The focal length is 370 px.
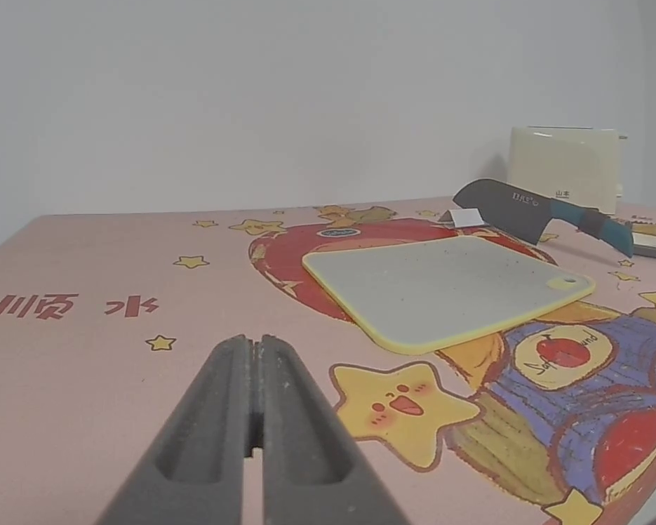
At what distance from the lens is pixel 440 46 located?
0.711 meters

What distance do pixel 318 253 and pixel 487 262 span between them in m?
0.196

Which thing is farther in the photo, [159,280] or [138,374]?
[159,280]

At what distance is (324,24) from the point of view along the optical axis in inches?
23.21

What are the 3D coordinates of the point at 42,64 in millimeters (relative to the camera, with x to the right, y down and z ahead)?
(-460, -301, 411)

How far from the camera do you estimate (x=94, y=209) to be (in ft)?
1.746

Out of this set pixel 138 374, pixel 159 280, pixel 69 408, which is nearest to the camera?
pixel 69 408

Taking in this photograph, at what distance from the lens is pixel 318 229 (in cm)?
54.9

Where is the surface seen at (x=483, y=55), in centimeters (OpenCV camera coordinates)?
(39.6, -46.8, 76.8)

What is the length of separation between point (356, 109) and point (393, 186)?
18.2 centimetres

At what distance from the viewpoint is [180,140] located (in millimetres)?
555

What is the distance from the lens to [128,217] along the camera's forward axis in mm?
534

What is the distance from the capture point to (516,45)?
2.639ft

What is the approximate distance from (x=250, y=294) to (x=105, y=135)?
0.407m

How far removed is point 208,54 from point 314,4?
0.231 metres

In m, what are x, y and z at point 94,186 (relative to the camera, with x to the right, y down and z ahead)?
(-0.387, -0.111, 0.519)

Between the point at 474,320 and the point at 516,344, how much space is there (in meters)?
0.041

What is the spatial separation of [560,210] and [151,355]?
1.632 ft

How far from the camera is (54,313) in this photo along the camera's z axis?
24.6 centimetres

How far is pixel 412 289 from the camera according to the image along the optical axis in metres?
0.356

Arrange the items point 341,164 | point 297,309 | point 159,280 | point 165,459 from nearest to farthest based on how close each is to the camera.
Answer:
1. point 165,459
2. point 297,309
3. point 159,280
4. point 341,164

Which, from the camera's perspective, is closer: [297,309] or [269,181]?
[297,309]

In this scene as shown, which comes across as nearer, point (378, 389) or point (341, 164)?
point (378, 389)
